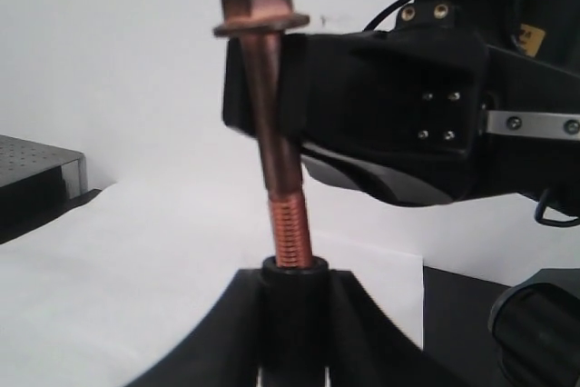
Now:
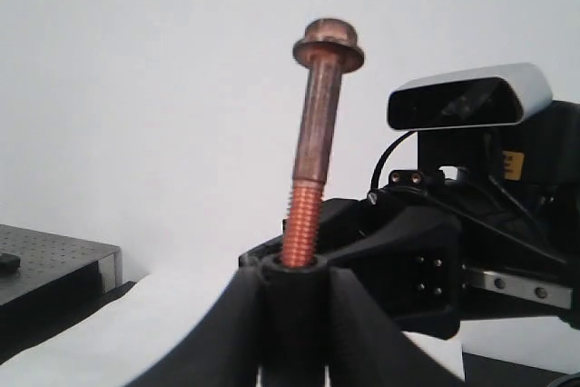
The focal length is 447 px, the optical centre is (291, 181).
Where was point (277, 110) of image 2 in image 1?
hidden
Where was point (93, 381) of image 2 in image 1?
[59, 281]
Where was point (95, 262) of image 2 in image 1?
[58, 167]
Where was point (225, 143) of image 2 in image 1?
[197, 46]
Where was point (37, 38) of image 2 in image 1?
out of view
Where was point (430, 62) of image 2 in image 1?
out of view
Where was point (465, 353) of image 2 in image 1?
[426, 267]
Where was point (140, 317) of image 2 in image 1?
[106, 223]
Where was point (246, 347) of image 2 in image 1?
on the gripper
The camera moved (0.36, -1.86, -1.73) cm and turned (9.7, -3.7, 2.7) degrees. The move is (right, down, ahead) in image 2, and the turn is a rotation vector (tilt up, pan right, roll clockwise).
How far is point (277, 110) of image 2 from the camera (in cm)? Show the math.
Same point in image 1: hidden, so can't triangulate
Depth ~ 69.6 cm
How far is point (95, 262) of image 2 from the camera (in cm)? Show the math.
Same point in image 1: (58, 167)
Lens distortion: small
Without the rotation = (58, 167) rotated by (-9.7, 3.7, -2.7) degrees = (93, 253)
Shift in y = 253 - 262 = -9 px, too small to triangulate
Depth ~ 79.0 cm
